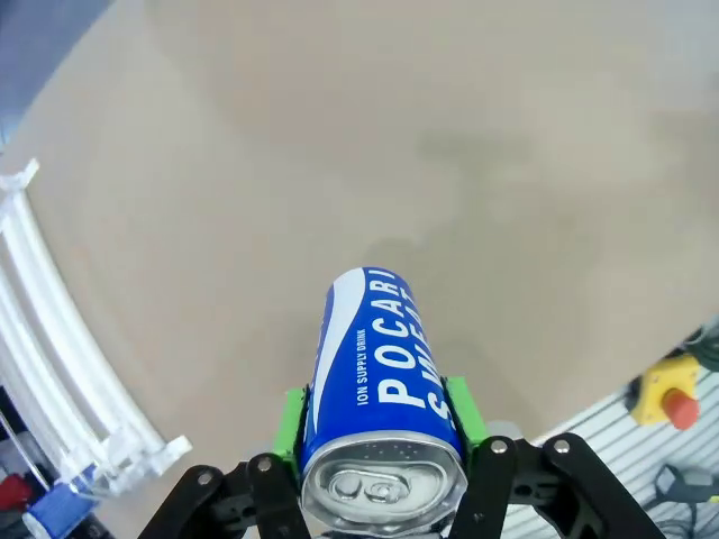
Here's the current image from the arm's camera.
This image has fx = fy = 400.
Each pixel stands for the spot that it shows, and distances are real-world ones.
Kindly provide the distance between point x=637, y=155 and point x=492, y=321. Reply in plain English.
About 7.2 inches, straight-line.
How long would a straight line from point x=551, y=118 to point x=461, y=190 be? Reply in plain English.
~3.6 inches
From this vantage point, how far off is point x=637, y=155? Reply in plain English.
About 10.3 inches.
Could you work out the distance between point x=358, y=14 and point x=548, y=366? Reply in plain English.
Best guess: 12.8 inches.
